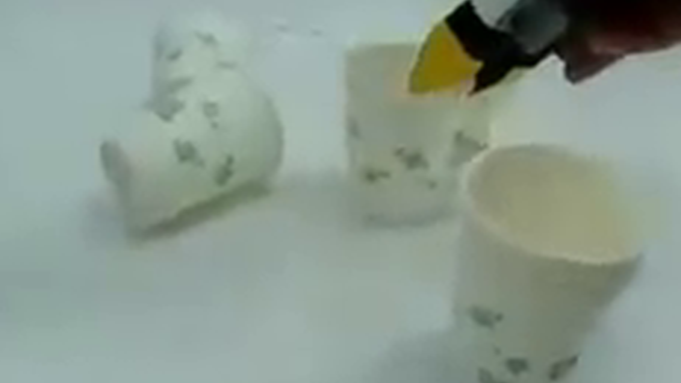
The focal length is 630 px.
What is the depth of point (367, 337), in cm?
28.7
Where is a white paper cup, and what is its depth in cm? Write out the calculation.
Location: (207, 145)
Edge pixels: (171, 95), (214, 199)
Apparent size = sqrt((214 - 171)^2 + (199 - 95)^2) = 113 px
Actual size ≈ 6.0 cm
Distance from the camera = focal length * actual size / apparent size = 630 * 6.0 / 113 = 33.5 cm
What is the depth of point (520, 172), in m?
0.24
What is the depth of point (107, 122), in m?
0.42
